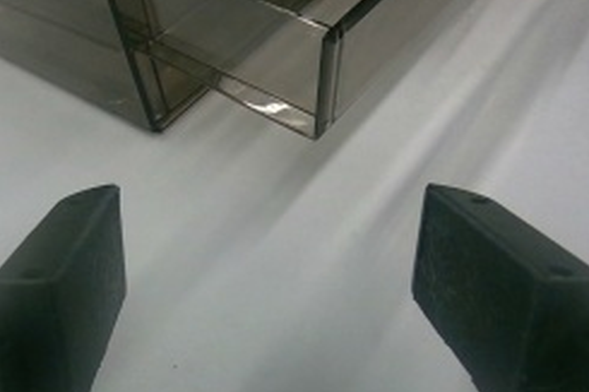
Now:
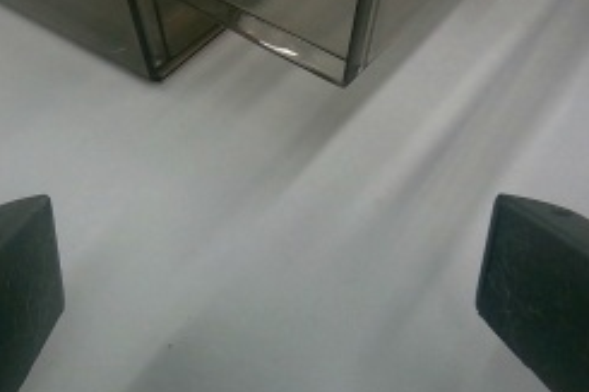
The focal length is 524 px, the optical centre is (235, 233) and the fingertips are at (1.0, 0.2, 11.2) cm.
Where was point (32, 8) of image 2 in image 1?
[44, 68]
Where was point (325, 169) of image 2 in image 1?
[306, 208]
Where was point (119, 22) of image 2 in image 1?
[120, 81]
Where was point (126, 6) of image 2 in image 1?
[128, 70]
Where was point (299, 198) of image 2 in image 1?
[284, 234]
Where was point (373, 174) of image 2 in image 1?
[348, 211]
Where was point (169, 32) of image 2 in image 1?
[166, 90]
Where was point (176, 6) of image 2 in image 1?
[169, 68]
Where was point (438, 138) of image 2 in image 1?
[406, 176]
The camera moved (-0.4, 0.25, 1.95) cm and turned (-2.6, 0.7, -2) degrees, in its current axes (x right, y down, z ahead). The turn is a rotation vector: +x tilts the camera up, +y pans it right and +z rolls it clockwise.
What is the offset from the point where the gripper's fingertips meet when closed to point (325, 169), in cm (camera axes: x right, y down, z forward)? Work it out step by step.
In image 1: (306, 208)
Lens distortion: small
Without the rotation = (306, 208) rotated by (2.6, -0.7, 2) degrees = (301, 187)
Shift in x = 301 − 325 = -24 px
Pixels from centre = 301 − 235 = 66 px
Depth = (focal length × move right − pixels from centre × move ahead) / shift = (524 × (-0.4) − 66 × 1.95) / (-24) = (-209.6 − 128.7) / (-24) = -338.3 / (-24) = 14.1 cm
Right of the camera = (x − centre x) × depth / focal length = (325 − 235) × 14.1 / 524 = 2.4 cm
Down from the camera = (y − centre y) × depth / focal length = (169 − 233) × 14.1 / 524 = -1.7 cm
From the fingertips = (right, down, depth) − fingertips = (2.4, -1.7, 14.1) − (1.0, 0.2, 11.2) = (1.4, -1.9, 2.9) cm
Between the fingers? no
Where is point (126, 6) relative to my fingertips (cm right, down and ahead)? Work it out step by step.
In image 1: (128, 70)
Lens distortion: small
Without the rotation = (128, 70) rotated by (2.6, -0.7, 2) degrees = (126, 39)
Shift in y = 39 − 6 = 33 px
Pixels from centre = 39 − 233 = -194 px
Depth = (focal length × move down − pixels from centre × move ahead) / shift = (524 × 0.25 − (-194) × 1.95) / 33 = (131 − (-378.3)) / 33 = 509.3 / 33 = 15.4 cm
Right of the camera = (x − centre x) × depth / focal length = (126 − 235) × 15.4 / 524 = -3.2 cm
Down from the camera = (y − centre y) × depth / focal length = (6 − 233) × 15.4 / 524 = -6.7 cm
From the fingertips = (right, down, depth) − fingertips = (-3.2, -6.7, 15.4) − (1.0, 0.2, 11.2) = (-4.2, -6.9, 4.2) cm
Between the fingers? no
